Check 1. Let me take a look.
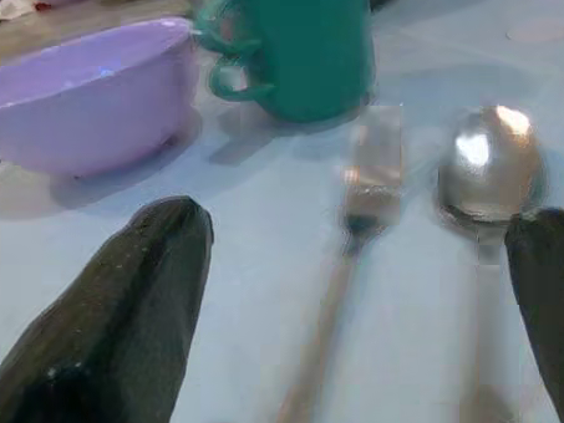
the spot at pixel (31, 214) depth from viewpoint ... 30.1 cm
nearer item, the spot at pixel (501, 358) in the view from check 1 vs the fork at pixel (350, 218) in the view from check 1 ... The spot at pixel (501, 358) in the view from check 1
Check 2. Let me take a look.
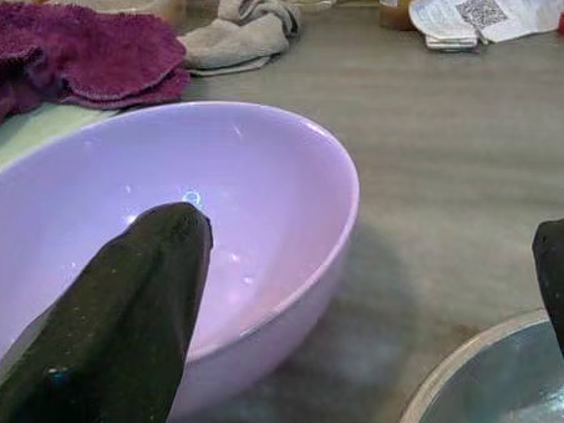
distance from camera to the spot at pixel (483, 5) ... 41.5 cm
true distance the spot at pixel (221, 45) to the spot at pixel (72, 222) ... 23.8 cm
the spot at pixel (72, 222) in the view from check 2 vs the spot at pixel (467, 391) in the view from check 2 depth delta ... 7.2 cm
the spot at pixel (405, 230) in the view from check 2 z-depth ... 23.4 cm
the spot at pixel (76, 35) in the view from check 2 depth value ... 36.5 cm
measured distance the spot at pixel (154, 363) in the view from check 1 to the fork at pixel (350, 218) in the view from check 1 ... 14.0 cm
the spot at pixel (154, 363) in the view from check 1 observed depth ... 7.4 cm
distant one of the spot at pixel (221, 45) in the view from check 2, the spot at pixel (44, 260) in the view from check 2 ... The spot at pixel (221, 45) in the view from check 2
